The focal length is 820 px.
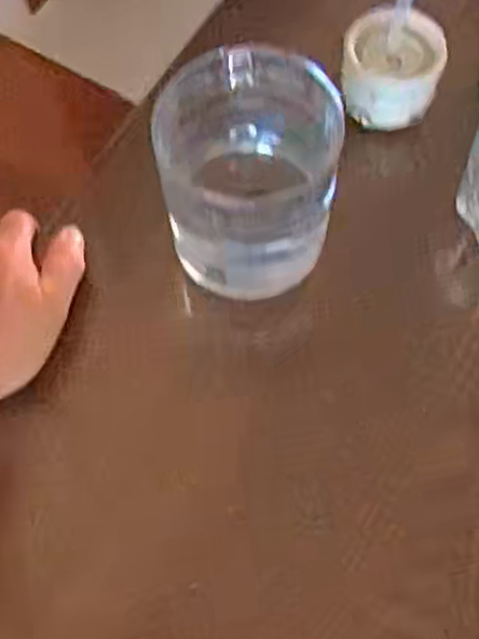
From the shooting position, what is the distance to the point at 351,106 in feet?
1.630

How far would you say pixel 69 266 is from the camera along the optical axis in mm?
444

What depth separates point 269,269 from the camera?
0.447 meters

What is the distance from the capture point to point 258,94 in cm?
42.4

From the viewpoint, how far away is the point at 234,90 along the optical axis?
1.385 feet

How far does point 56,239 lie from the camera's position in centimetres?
45.6

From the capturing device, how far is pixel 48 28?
0.968 metres

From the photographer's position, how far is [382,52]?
19.34 inches

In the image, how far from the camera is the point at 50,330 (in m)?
0.417
